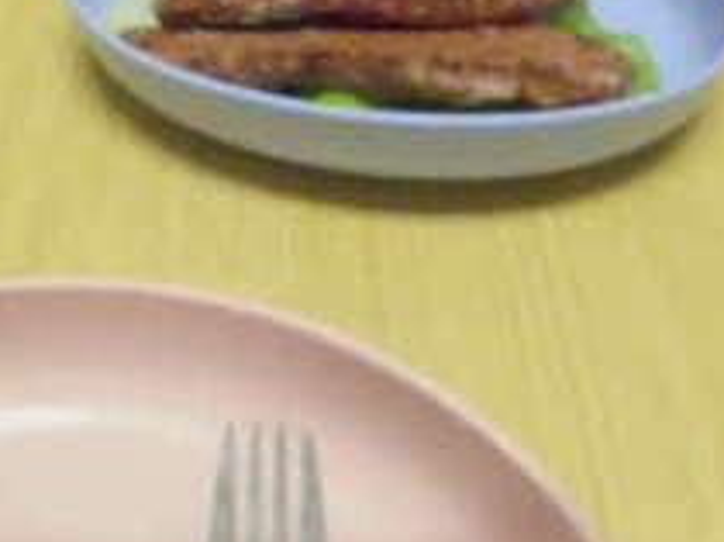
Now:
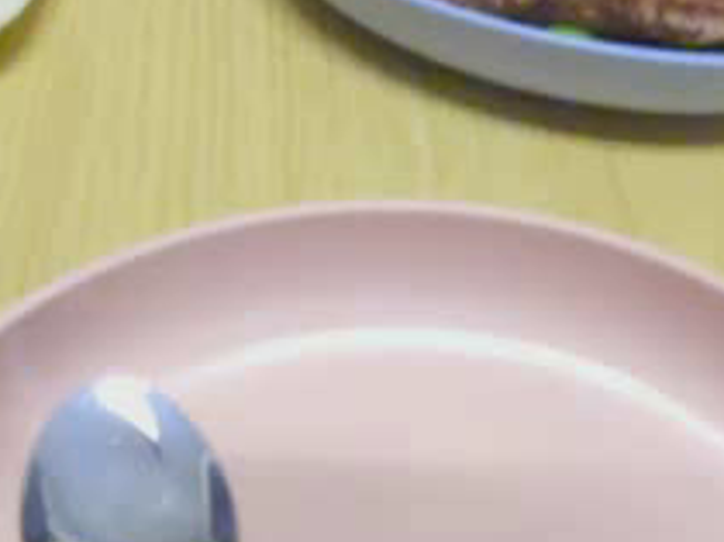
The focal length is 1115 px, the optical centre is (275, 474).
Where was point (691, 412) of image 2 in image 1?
[351, 496]
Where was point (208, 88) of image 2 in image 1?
out of view
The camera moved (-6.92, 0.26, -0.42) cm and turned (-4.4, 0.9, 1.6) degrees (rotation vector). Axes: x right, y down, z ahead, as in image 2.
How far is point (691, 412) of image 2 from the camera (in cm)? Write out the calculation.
Same point in image 1: (351, 496)
Lens distortion: too large to triangulate
Estimated depth ~ 20.2 cm
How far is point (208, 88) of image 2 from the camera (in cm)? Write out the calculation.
Same point in image 1: out of view, so can't triangulate
Estimated depth ~ 27.8 cm
